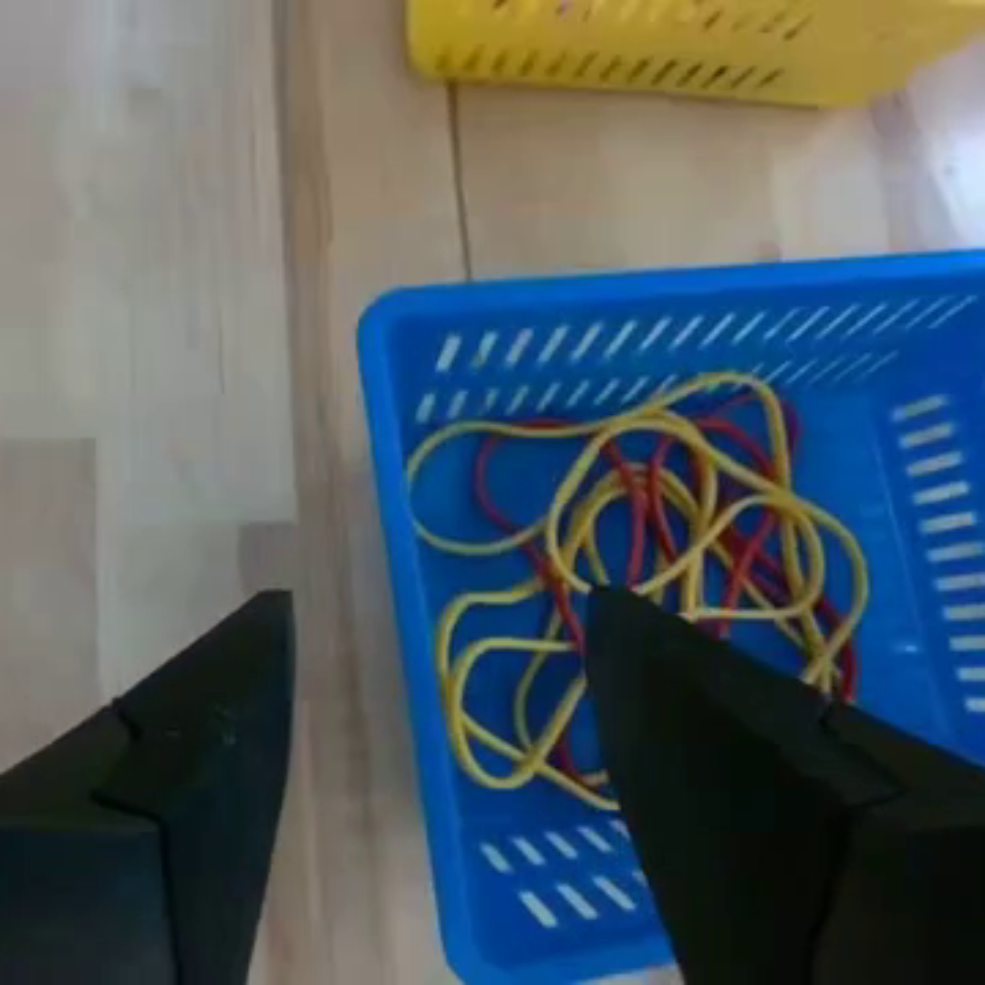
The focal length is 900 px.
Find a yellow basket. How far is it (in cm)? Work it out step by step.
Location: (808, 53)
Endpoints: (411, 53), (945, 53)
Size in the image = 945 - 411 = 534 px
True size ≈ 12.7 cm
Depth = focal length · true size / size in the image = 900 · 12.7 / 534 = 21.4 cm
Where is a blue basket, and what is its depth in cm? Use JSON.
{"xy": [948, 357], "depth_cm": 20.1}
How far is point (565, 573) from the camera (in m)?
0.198
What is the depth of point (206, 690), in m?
0.078
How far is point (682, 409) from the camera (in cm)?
21.1
